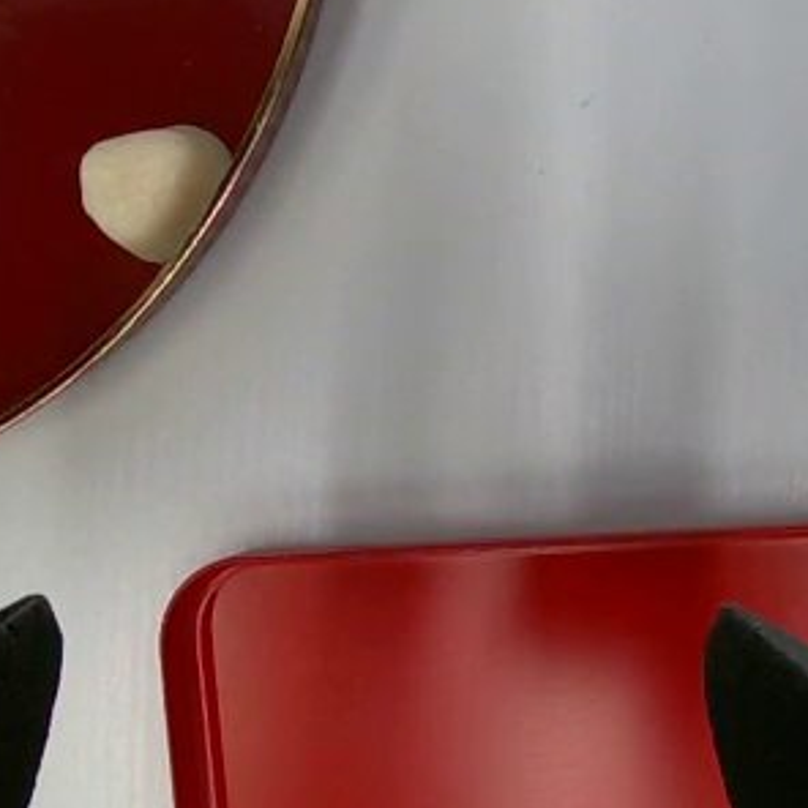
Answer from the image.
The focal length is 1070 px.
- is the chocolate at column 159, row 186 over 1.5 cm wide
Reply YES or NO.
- YES.
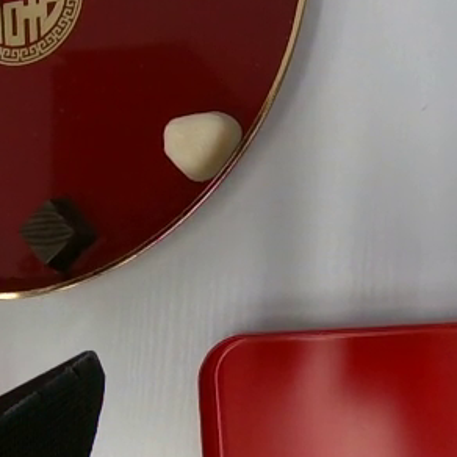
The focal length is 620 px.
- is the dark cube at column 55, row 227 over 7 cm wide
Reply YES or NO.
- NO.
